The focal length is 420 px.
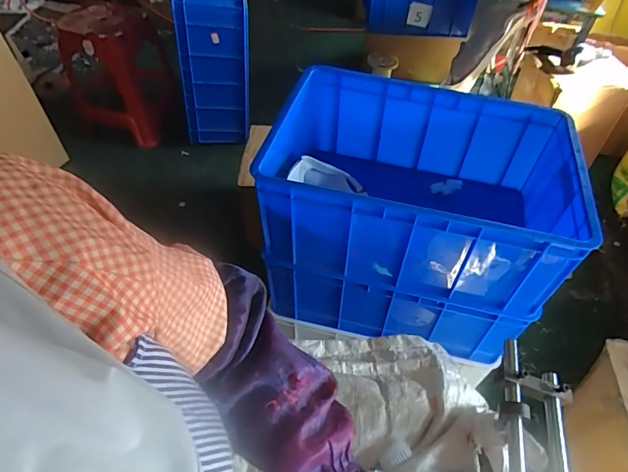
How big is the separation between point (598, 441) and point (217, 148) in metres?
1.851

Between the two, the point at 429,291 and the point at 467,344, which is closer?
the point at 429,291

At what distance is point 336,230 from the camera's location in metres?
0.825

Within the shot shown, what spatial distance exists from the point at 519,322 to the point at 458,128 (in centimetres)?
48.2

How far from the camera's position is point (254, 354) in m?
0.385

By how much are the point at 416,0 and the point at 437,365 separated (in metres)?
2.085

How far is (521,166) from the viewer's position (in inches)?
41.04

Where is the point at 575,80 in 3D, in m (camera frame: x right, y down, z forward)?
(0.955, -0.569, 1.466)

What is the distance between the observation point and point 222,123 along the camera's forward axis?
196.8 centimetres

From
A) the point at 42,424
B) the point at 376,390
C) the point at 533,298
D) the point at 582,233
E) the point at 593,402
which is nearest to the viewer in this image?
the point at 42,424

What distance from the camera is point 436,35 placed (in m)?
2.207

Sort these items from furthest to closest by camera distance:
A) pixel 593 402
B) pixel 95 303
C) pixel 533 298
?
pixel 593 402 > pixel 533 298 > pixel 95 303

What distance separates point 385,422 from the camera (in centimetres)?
56.1

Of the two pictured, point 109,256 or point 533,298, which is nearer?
point 109,256

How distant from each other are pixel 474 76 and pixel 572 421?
1.390 meters

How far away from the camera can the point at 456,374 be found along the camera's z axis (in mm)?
631

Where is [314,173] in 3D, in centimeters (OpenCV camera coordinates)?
(0.3, -14.8, 100.4)

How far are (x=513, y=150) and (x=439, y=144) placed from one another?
0.183m

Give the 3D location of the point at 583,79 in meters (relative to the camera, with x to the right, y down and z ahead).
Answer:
(0.984, -0.569, 1.459)

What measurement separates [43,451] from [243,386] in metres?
0.198

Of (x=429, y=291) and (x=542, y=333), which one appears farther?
(x=542, y=333)

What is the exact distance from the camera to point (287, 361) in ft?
1.262

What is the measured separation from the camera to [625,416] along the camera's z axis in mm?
927
